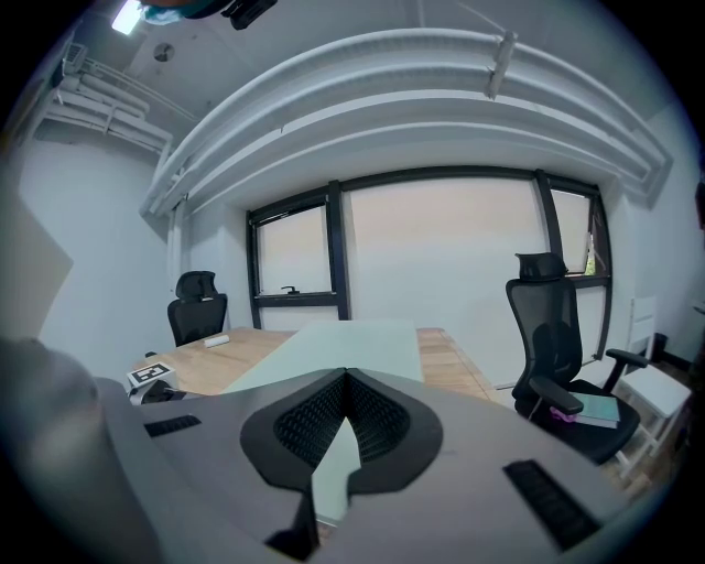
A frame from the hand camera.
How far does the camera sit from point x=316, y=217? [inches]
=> 47.0 in
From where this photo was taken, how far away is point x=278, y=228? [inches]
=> 51.0 in
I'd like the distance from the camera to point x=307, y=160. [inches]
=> 35.5 in
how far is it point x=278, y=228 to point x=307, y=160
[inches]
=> 24.0 in
